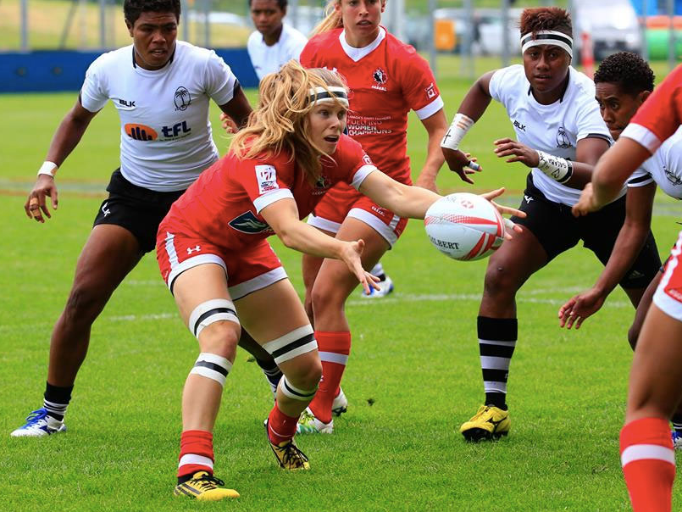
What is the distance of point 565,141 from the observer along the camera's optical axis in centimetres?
1278

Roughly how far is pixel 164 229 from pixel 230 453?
1425 mm

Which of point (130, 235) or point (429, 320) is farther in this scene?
point (429, 320)

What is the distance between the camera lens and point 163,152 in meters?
13.6

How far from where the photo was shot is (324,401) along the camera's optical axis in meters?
13.5

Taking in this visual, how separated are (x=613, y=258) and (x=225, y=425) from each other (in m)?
3.33

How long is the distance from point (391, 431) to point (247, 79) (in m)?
62.6

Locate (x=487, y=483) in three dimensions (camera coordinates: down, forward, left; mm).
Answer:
(1059, 11072, -682)

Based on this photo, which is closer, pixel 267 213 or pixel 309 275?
pixel 267 213

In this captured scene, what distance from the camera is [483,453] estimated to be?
40.0 ft

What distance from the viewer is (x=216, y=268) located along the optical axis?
1111cm

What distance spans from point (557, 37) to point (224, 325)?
2868mm

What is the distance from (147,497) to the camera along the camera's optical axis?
423 inches

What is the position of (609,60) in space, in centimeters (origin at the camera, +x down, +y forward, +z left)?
(-96, 1164, -131)

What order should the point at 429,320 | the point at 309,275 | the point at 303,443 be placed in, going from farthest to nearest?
the point at 429,320 > the point at 309,275 > the point at 303,443

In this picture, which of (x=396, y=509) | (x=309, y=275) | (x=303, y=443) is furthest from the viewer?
(x=309, y=275)

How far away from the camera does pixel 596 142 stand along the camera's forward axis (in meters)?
12.3

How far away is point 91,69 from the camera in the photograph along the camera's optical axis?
13.7 m

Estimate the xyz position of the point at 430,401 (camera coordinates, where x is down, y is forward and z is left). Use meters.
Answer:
(0.88, 14.47, -0.55)

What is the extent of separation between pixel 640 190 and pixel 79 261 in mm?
3612

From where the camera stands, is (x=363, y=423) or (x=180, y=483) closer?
(x=180, y=483)

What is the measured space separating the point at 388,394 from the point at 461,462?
9.84ft

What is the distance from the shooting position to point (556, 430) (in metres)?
13.1
